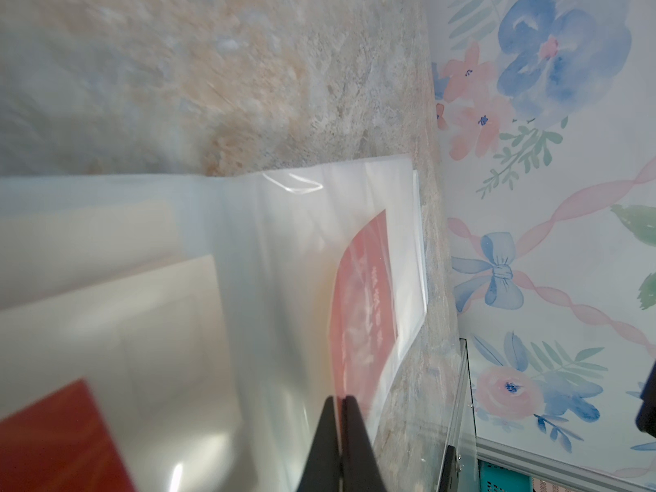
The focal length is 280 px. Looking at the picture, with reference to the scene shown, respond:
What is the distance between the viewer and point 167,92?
8.9 cm

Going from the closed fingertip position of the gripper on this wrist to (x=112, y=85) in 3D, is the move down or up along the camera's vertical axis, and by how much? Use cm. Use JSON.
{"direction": "up", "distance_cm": 9.3}

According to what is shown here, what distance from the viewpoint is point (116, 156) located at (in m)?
0.08

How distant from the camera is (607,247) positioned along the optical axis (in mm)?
383

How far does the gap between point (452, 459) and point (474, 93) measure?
51.2 centimetres

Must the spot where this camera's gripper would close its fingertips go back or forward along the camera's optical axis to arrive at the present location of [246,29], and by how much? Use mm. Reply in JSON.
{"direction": "forward", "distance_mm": 21}

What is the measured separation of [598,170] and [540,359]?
0.33m

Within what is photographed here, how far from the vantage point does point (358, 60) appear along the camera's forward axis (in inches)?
7.68

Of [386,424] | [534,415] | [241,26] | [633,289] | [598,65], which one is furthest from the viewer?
[534,415]

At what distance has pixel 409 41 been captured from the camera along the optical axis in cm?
29.3

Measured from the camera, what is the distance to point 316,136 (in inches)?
5.98

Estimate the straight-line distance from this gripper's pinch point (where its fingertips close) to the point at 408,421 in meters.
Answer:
0.22

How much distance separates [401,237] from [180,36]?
198 millimetres

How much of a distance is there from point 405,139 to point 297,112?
0.17m

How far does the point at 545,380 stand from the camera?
0.51m

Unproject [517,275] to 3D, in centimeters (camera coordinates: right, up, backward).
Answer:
(33.3, -4.9, -46.4)

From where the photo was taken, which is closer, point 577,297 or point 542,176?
point 542,176

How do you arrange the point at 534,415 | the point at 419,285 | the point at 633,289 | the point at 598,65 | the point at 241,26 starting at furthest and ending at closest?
the point at 534,415 > the point at 633,289 > the point at 598,65 > the point at 419,285 > the point at 241,26

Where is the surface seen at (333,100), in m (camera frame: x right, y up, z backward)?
(0.004, 0.082, -0.168)

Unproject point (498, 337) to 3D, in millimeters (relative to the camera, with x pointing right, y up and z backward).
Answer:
(339, -170, -525)

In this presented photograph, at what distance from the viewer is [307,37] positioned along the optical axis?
0.15 m

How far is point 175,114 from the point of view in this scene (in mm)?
91

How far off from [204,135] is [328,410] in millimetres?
95

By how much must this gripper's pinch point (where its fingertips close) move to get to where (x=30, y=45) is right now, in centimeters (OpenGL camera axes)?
(-7.1, 9.4, 2.9)

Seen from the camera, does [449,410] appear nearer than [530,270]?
Yes

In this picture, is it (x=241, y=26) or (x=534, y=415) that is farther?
(x=534, y=415)
